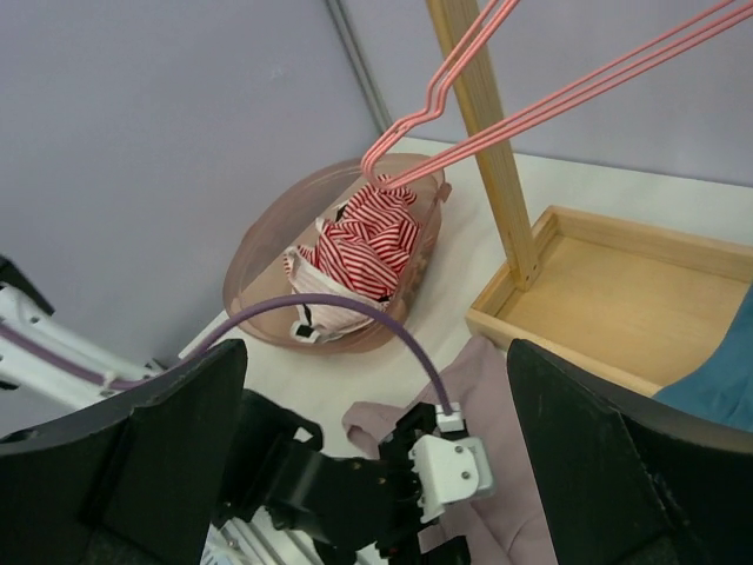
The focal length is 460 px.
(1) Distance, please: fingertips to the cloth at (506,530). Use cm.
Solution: 42.7
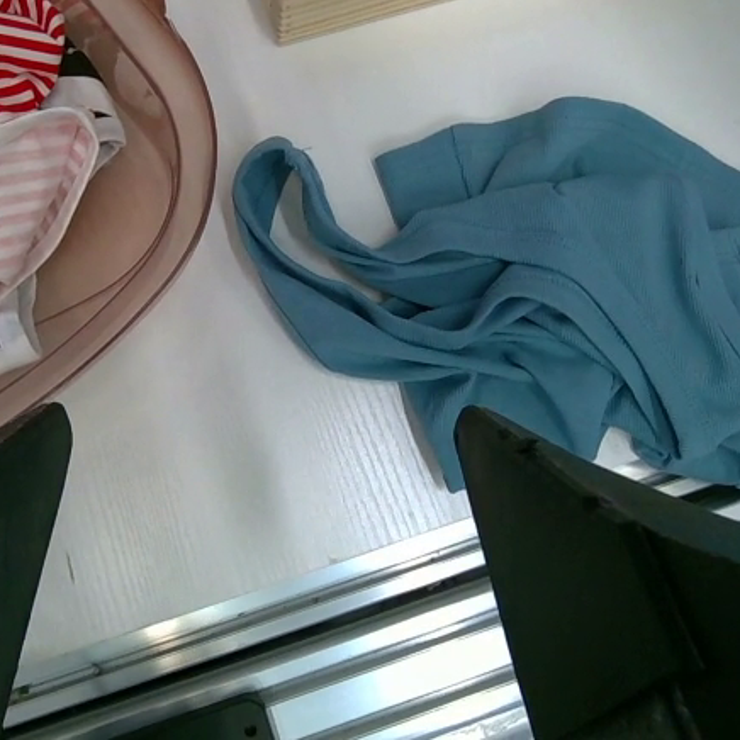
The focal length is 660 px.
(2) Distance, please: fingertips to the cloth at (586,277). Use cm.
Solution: 25.6
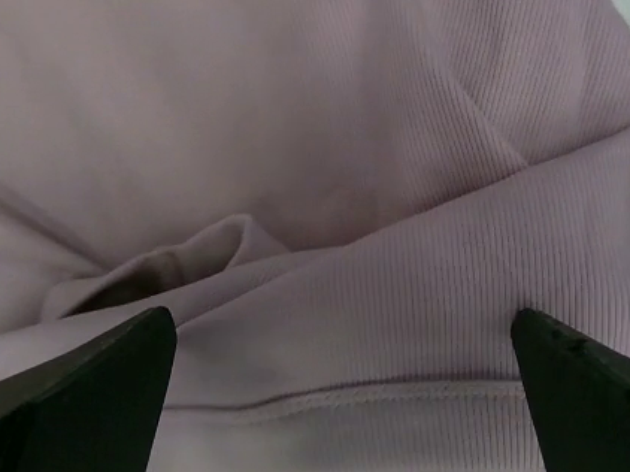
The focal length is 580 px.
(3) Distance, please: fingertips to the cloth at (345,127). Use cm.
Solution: 7.2
